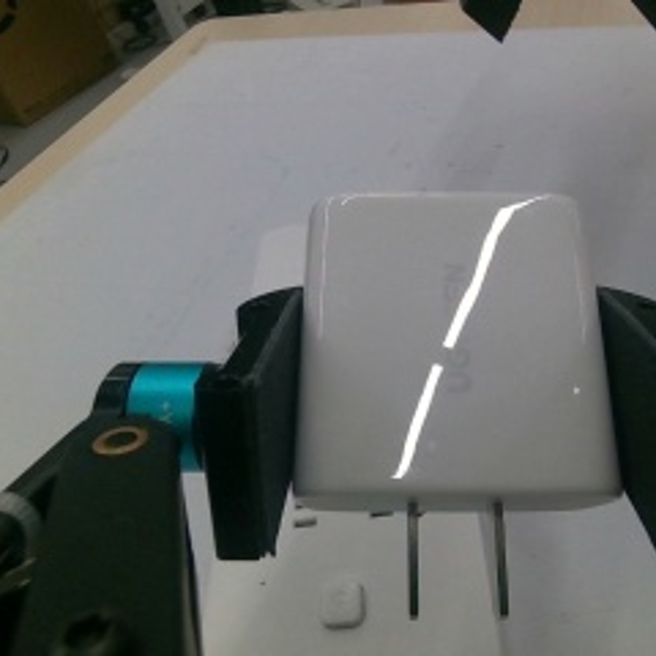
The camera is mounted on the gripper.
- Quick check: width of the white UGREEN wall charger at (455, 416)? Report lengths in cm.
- ~4.6 centimeters
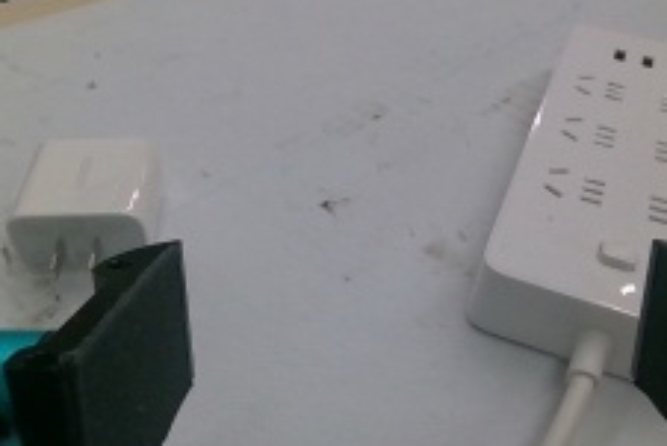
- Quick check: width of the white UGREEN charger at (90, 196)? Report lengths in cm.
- ~4.8 centimeters
